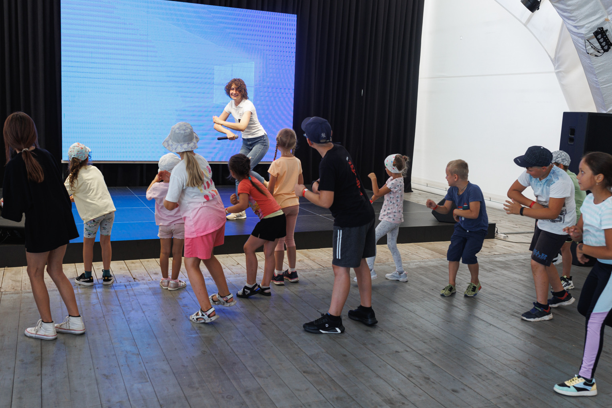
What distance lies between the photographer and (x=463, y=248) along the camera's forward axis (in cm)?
384

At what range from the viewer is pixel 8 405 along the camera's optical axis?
2207mm

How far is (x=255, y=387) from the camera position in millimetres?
2450

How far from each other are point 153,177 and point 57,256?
17.5 ft

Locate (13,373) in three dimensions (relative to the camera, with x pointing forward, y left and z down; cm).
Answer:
(247, 139, 81)

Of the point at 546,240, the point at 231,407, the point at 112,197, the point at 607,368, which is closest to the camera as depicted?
the point at 231,407

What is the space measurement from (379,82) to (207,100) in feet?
10.7

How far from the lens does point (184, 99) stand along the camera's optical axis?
777 cm

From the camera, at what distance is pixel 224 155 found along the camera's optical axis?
26.6 feet

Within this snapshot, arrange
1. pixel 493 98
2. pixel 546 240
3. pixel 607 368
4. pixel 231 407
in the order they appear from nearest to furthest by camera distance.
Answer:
pixel 231 407
pixel 607 368
pixel 546 240
pixel 493 98

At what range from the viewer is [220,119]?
5.74m

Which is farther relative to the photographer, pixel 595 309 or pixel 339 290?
pixel 339 290

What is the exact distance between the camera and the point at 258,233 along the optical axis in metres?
3.53

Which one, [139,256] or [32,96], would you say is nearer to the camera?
[139,256]

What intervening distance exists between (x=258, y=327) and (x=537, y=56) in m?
6.24

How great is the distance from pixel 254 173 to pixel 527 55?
17.4 ft

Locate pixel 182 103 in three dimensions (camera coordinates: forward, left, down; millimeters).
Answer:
(7755, 1847, -1496)

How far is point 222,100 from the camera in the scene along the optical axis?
797 centimetres

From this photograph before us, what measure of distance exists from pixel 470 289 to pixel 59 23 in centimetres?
638

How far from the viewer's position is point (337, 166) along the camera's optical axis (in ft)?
9.50

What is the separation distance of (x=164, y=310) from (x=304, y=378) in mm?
1229

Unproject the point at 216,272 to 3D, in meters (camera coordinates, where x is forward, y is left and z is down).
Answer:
(3.25, 0.56, 0.43)

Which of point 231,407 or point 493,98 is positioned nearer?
point 231,407
